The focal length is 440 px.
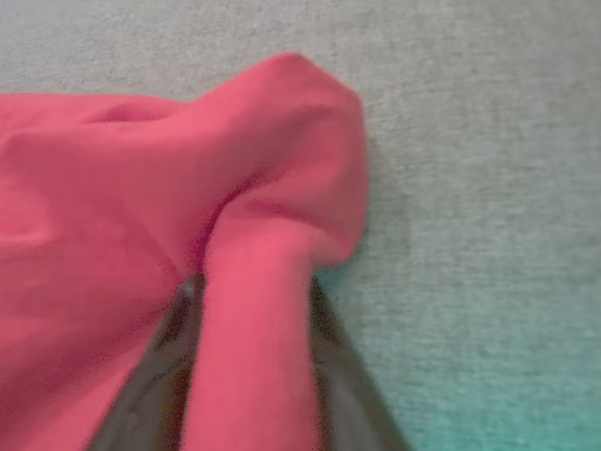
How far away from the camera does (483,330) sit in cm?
8.6

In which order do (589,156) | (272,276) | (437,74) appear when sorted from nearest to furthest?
(272,276), (589,156), (437,74)

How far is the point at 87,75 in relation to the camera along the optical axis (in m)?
0.165

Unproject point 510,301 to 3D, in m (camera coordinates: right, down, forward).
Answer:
(0.040, 0.015, 0.088)

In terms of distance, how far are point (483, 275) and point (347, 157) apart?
0.036m

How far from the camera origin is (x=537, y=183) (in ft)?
0.326

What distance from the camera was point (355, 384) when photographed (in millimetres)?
67

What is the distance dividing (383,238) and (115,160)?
0.060m

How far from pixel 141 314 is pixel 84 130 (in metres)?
0.041

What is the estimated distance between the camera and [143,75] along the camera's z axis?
0.509 ft

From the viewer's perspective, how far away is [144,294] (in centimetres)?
8.8

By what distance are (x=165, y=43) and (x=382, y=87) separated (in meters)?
0.089

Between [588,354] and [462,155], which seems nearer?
[588,354]

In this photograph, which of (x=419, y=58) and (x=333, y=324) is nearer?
(x=333, y=324)

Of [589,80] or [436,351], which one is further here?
[589,80]

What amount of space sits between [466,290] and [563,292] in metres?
0.017

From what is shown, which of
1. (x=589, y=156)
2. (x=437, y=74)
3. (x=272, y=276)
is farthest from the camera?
(x=437, y=74)

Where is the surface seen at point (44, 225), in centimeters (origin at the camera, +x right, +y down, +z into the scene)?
(-5.3, 0.0, 8.5)

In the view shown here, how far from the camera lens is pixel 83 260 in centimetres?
8.5

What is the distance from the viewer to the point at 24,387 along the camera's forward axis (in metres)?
0.076

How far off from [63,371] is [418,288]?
2.90 inches

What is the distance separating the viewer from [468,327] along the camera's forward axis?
0.087 metres

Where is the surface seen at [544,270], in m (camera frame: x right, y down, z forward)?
(0.047, 0.009, 0.090)
